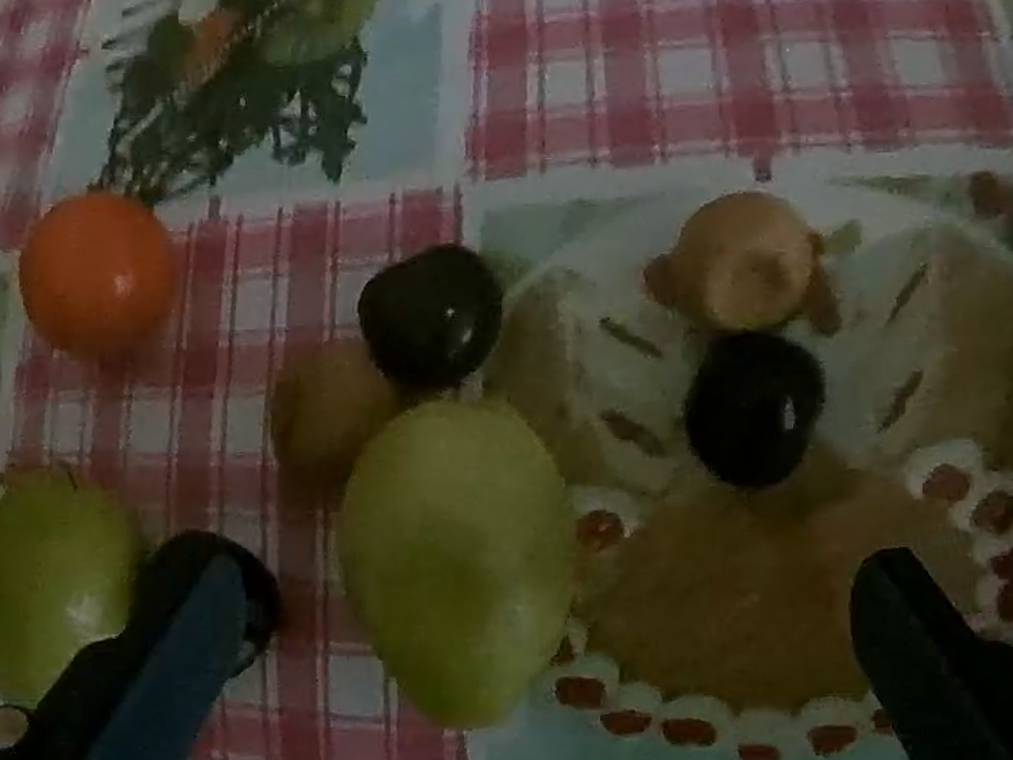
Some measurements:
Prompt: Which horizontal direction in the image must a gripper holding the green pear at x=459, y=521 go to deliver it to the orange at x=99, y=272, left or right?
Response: Left

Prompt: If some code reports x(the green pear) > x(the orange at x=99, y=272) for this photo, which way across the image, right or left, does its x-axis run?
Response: Right

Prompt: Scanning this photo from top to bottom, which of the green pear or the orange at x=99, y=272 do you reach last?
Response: The green pear

